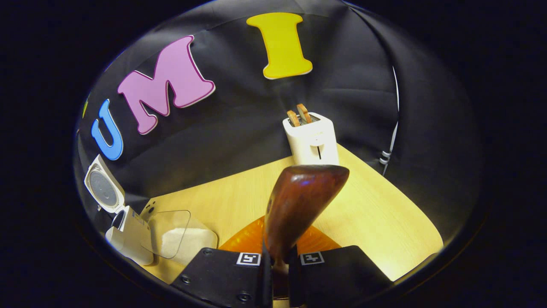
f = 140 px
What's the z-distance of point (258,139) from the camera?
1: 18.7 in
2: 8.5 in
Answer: 1
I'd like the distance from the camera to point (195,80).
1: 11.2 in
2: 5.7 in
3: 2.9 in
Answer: 1
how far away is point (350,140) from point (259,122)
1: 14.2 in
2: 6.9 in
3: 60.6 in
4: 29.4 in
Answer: 1
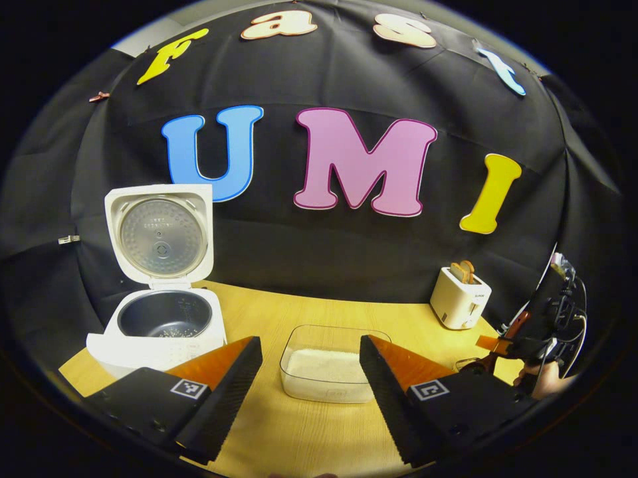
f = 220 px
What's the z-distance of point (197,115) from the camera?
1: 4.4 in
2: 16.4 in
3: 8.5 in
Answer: 2
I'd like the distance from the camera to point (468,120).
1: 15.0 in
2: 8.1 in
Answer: 1
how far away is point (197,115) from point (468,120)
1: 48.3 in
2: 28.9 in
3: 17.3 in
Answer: 2
